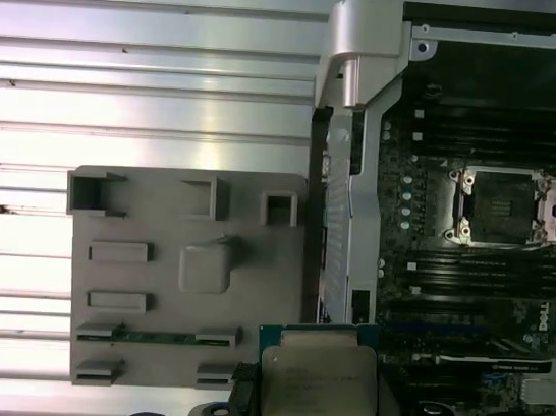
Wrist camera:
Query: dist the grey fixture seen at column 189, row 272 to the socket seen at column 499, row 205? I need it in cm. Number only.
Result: 29.1
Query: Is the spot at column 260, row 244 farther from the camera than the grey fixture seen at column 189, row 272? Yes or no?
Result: Yes
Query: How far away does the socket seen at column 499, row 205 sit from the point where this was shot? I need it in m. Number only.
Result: 0.367
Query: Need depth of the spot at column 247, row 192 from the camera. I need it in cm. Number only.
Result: 38.3
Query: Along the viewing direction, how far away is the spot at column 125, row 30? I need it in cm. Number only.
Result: 39.2
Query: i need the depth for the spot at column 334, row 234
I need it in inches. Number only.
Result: 11.1
